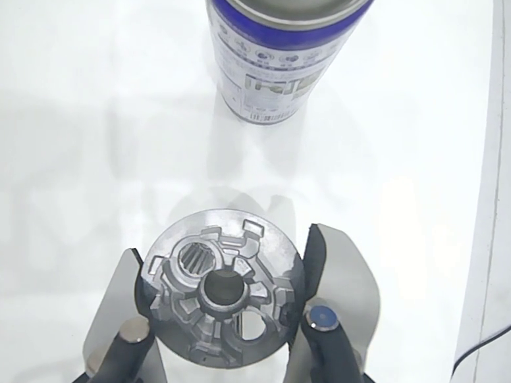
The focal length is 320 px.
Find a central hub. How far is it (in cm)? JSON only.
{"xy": [220, 299], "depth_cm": 10.1}
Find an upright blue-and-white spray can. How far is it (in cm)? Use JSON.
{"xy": [286, 20], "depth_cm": 6.8}
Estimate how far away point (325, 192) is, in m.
0.164
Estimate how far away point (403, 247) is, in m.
0.168
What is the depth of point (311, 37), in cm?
7.2
